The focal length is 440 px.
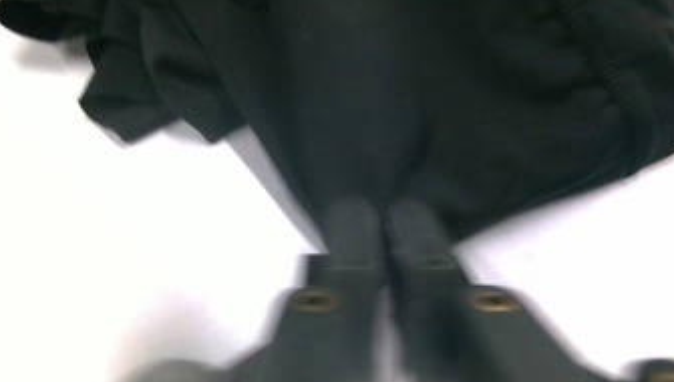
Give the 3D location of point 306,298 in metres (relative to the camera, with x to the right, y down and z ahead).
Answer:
(-0.005, 0.018, 0.071)

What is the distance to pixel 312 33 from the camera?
150 mm

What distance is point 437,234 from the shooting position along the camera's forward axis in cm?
8.6

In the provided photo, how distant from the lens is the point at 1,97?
0.512 ft

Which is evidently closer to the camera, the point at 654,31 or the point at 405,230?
the point at 405,230

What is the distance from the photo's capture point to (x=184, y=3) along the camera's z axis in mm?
160

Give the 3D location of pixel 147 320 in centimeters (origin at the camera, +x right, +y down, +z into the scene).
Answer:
(-5.0, 3.4, 11.3)

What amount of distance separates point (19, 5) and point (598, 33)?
201 millimetres

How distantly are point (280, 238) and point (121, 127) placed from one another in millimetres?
63

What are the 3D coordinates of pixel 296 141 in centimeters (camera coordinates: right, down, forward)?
(-1.3, -1.5, 13.7)

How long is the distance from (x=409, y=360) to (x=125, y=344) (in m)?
0.074

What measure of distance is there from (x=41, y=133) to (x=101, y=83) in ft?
0.088

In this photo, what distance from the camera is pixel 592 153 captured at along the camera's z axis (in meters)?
0.136

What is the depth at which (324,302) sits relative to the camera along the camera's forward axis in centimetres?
7.0

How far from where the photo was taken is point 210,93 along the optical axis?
15.1cm

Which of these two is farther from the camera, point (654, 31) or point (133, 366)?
point (654, 31)

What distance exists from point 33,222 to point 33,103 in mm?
51

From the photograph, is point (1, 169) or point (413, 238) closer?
point (413, 238)

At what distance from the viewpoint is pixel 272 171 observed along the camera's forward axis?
0.429 ft

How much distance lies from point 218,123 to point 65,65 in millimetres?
72

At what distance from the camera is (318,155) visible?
5.18 inches
